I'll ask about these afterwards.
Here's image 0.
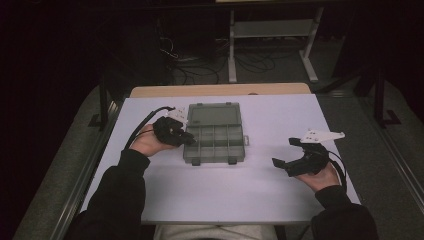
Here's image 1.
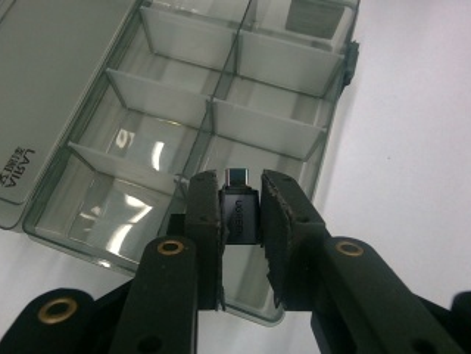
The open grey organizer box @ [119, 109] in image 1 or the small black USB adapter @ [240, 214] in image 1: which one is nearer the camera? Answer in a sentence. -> Out of the open grey organizer box @ [119, 109] in image 1 and the small black USB adapter @ [240, 214] in image 1, closest to the camera is the small black USB adapter.
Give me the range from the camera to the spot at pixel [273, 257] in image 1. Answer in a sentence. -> Seen from the camera, the spot at pixel [273, 257] in image 1 lies at a depth of 84 millimeters.
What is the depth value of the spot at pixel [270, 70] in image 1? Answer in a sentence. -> In camera coordinates, the spot at pixel [270, 70] in image 1 has a depth of 212 millimeters.
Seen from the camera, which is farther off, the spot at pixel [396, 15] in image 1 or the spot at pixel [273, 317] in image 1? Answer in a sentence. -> Checking the spot at pixel [396, 15] in image 1 against the spot at pixel [273, 317] in image 1, the farther from the camera turns out to be the spot at pixel [396, 15] in image 1.
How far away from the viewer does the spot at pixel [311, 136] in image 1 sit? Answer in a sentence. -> From the lens, the spot at pixel [311, 136] in image 1 is about 179 millimeters away.
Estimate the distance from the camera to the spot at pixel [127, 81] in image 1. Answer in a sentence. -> Along the camera's viewing axis, the spot at pixel [127, 81] in image 1 is 181 millimeters out.
